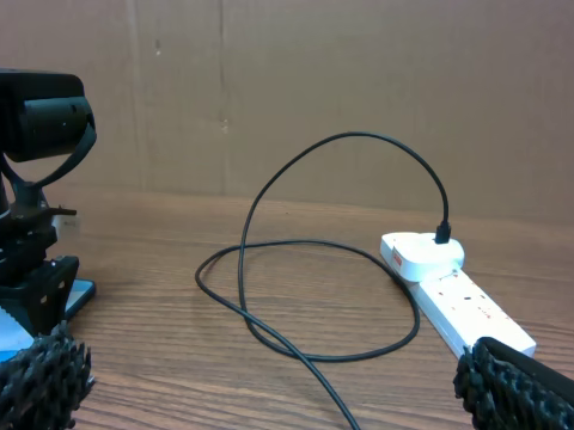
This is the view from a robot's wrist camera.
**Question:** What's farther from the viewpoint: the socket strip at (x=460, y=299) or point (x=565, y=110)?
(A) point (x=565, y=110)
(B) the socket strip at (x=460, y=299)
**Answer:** (A)

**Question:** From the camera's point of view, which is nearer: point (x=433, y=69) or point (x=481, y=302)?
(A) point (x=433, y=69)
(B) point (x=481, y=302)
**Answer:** (B)

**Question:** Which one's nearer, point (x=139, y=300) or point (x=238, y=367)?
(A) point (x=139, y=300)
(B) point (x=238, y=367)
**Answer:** (B)

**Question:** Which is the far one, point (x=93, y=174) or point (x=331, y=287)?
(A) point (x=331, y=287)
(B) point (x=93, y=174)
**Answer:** (B)

